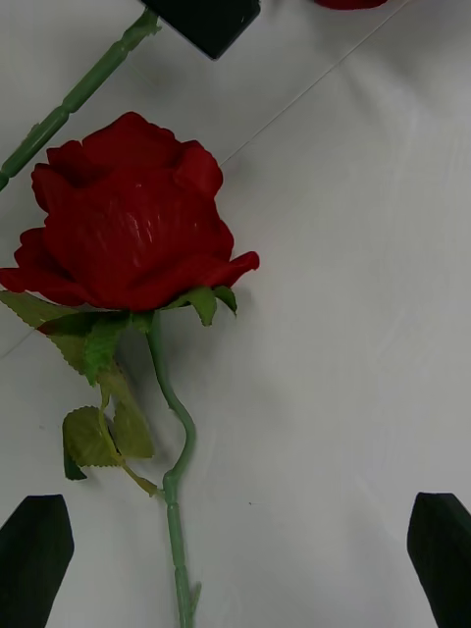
Query: How far does the camera sit from pixel [290, 547]?
Result: Depth: 16.6 cm.
Query: Can you measure pixel [199, 553] to pixel [246, 413]?
Result: 7.0 cm
Query: Is the camera more than 10 cm away from pixel [309, 308]? Write 1 for yes and 0 for no.
Result: 1
Query: Pixel [347, 410] and pixel [309, 308]: distance?
Result: 4.5 cm
